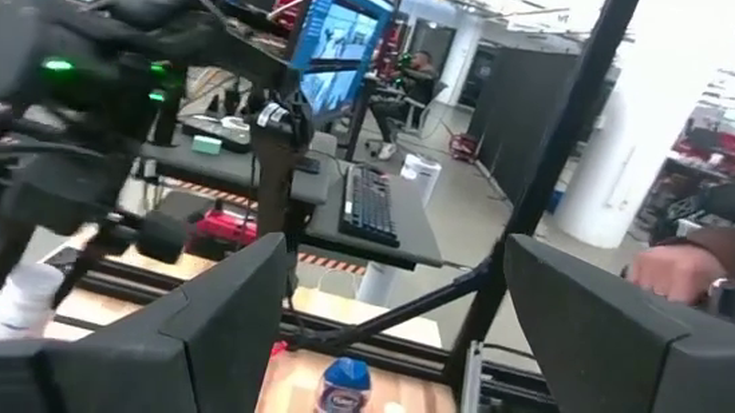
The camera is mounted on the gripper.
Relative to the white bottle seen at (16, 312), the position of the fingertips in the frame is higher.
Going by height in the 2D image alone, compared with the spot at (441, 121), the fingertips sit lower.
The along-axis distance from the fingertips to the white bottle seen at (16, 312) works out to 7.8 in.
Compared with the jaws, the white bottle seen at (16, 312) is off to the left.
